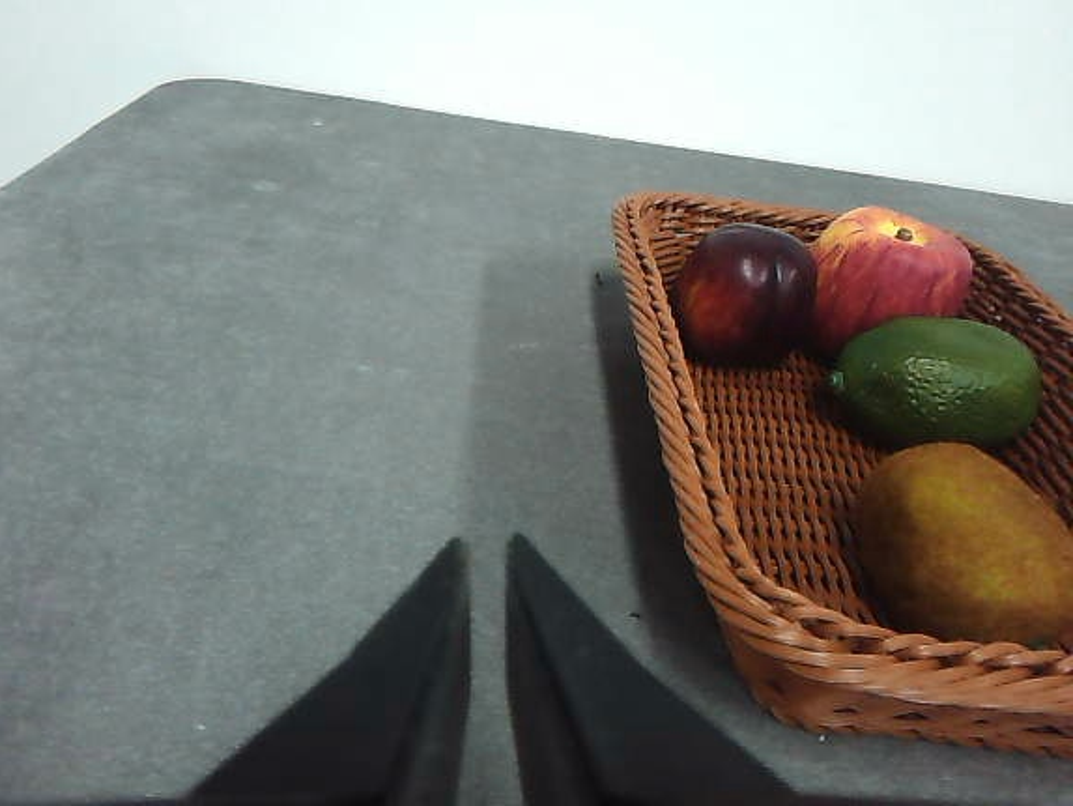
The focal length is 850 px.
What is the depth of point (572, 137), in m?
0.702
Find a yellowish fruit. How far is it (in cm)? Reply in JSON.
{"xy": [965, 539], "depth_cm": 24.8}
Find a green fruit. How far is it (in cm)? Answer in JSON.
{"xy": [937, 378], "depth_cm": 32.9}
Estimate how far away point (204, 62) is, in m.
0.687
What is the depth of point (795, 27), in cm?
66.4
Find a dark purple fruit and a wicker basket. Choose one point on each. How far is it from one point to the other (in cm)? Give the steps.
Dark purple fruit: at (744, 292), depth ≈ 36.3 cm
Wicker basket: at (758, 610), depth ≈ 20.0 cm
Gap in the image plane ≈ 9.9 cm
Depth gap = 36.3 - 20.0 = 16.3 cm
Straight-line distance = sqrt(gap in the image plane^2 + depth gap^2) = sqrt(9.9^2 + 16.3^2) = 19.1 cm
